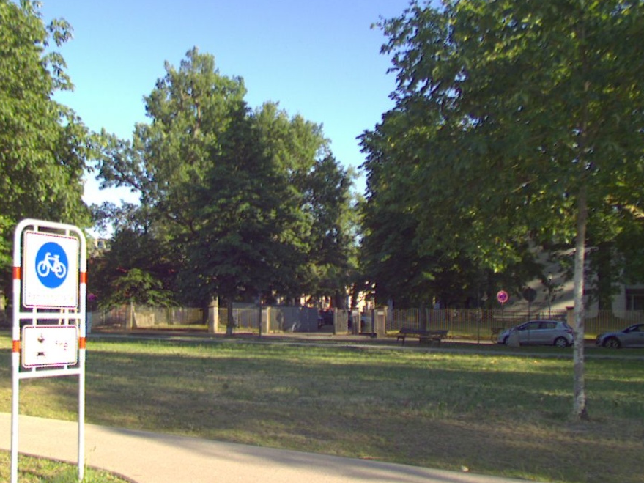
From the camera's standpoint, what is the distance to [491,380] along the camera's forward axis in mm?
17695

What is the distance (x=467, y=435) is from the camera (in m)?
8.53

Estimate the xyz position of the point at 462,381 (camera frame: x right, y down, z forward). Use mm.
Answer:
(3070, 3047, 16943)

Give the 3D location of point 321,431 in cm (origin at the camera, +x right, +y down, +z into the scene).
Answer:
(-2, 223, 885)

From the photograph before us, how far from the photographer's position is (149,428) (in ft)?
30.5

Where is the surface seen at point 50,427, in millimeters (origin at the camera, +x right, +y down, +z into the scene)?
(-3708, 2476, 9451)

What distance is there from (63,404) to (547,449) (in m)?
6.92

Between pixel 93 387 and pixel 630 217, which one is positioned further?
pixel 630 217

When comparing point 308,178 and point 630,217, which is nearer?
point 630,217

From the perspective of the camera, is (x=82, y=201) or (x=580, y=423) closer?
(x=580, y=423)

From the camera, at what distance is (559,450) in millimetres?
7878

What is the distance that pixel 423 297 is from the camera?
32085 millimetres

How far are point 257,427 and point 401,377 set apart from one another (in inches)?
370

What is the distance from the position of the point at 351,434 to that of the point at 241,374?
1001cm

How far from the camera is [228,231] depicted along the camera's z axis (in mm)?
38118

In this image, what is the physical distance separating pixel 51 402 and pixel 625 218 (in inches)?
881

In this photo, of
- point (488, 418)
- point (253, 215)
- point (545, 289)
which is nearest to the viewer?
point (488, 418)

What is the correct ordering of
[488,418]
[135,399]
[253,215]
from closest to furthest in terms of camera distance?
[488,418], [135,399], [253,215]

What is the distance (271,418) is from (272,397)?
2598 millimetres

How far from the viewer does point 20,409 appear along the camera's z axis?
10.5 m

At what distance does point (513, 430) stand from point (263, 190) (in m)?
28.9

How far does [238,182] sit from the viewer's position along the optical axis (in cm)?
3368

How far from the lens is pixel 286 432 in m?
8.89
